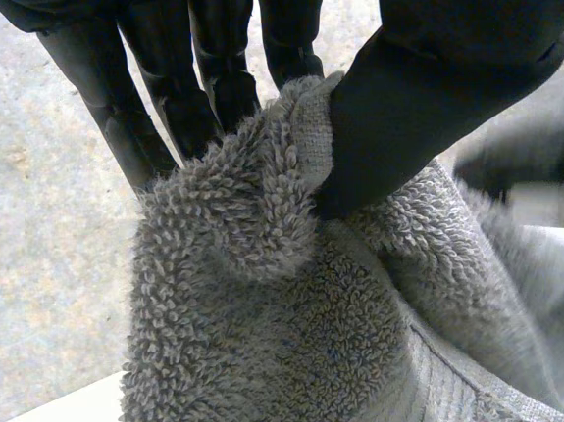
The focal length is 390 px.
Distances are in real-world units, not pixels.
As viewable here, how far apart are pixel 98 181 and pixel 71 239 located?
0.11 m

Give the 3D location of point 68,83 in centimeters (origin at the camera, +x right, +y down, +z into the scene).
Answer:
(-35.5, -21.2, 63.6)

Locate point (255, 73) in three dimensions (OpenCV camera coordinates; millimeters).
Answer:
(-53, -270, 765)

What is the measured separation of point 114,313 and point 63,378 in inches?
5.33

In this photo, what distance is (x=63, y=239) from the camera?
25.24 inches

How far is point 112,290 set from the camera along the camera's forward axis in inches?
26.58

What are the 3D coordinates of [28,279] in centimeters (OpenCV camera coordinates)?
(-41.9, 11.4, 62.3)

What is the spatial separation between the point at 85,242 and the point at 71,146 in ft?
0.54

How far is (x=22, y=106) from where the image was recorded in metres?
0.61

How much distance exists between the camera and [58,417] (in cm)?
58.9

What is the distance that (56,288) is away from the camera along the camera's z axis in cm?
64.0

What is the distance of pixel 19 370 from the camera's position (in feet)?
2.04

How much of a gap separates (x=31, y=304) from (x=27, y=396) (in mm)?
157

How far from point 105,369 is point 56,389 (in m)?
0.08

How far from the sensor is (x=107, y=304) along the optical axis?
67.3 cm

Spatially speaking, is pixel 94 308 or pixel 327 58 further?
pixel 327 58

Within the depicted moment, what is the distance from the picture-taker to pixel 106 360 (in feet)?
2.21

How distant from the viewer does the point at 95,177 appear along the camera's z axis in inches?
25.92

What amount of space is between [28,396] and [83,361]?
0.10 m
